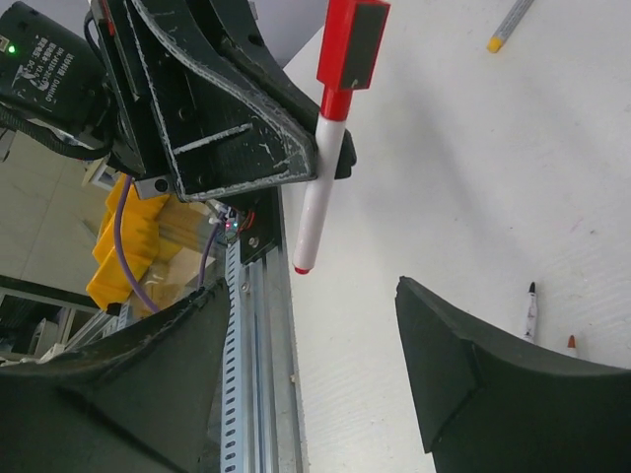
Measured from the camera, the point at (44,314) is 246 centimeters away.
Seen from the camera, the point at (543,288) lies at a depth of 23 centimeters.
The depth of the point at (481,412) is 7 centimeters.
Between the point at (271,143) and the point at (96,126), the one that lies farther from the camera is the point at (96,126).
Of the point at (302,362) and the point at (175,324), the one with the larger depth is the point at (302,362).
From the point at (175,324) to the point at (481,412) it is 7 centimeters.
